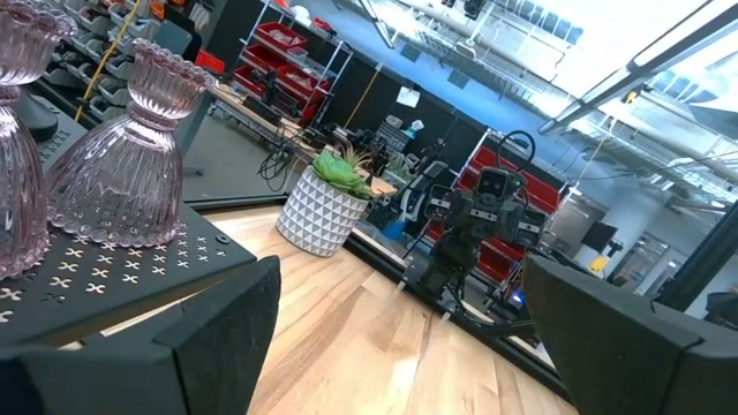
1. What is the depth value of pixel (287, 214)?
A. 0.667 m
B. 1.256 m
A. 0.667 m
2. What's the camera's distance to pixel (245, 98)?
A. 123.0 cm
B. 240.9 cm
B. 240.9 cm
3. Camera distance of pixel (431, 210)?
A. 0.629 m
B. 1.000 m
A. 0.629 m
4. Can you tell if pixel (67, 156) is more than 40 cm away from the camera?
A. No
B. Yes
A. No
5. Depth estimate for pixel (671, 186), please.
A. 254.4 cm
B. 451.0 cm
B. 451.0 cm
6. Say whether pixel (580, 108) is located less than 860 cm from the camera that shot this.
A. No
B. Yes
B. Yes
